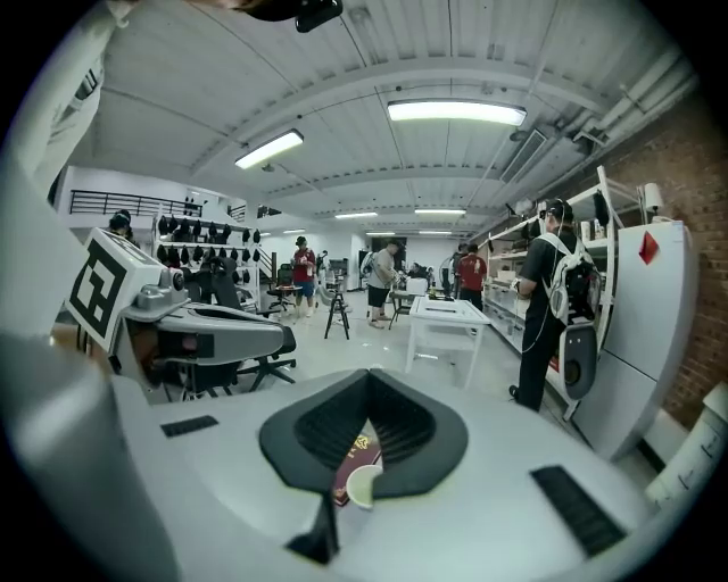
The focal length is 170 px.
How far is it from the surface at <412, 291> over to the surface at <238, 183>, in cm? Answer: Approx. 432.2 cm
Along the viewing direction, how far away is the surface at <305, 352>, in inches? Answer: Approx. 79.5 in
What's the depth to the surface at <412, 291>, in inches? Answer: Approx. 110.7 in
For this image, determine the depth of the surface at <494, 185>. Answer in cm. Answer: Approx. 265.7 cm
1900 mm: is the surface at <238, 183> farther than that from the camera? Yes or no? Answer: Yes
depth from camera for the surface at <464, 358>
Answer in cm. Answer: Approx. 193.8 cm
